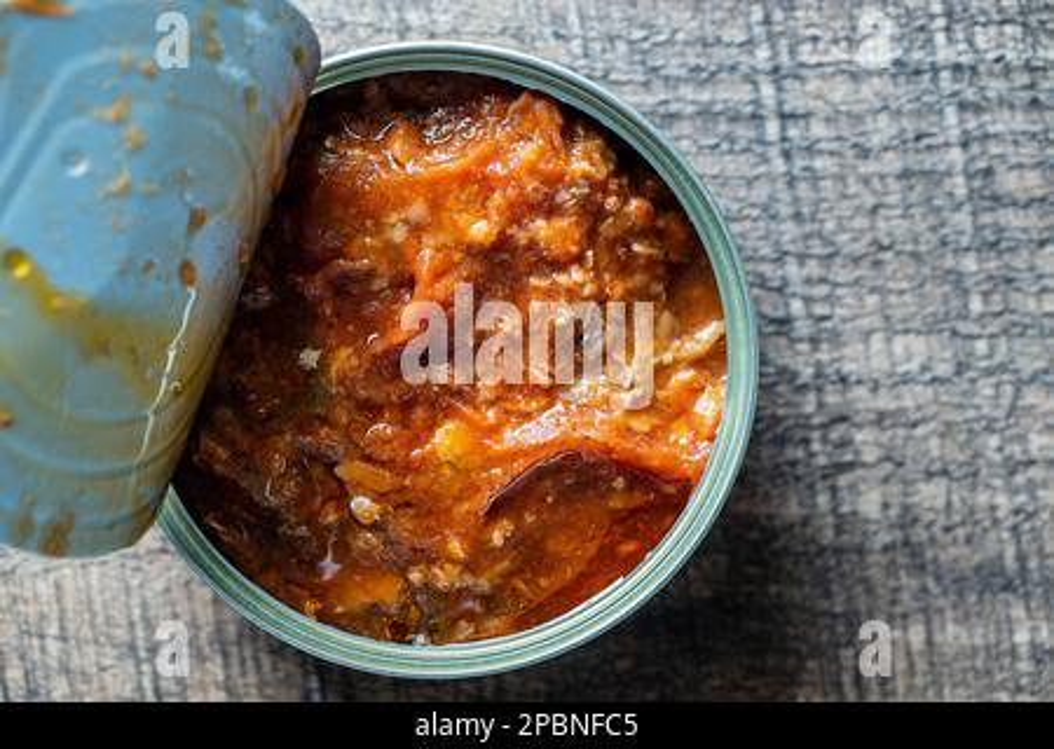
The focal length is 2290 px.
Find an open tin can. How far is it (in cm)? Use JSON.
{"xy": [706, 488], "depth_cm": 31.1}
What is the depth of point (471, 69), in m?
0.313
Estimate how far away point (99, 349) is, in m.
0.276
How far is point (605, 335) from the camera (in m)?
0.312
